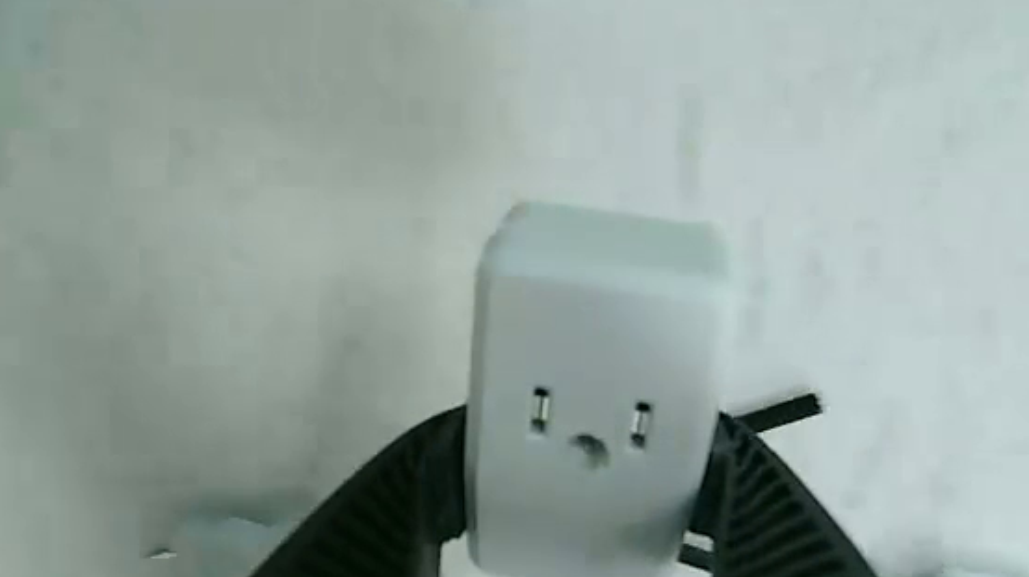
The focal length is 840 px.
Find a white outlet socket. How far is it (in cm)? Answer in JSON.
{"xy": [597, 392], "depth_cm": 11.2}
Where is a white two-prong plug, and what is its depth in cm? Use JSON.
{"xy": [197, 553], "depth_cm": 23.4}
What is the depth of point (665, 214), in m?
0.19
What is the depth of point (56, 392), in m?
0.22
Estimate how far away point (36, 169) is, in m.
0.20
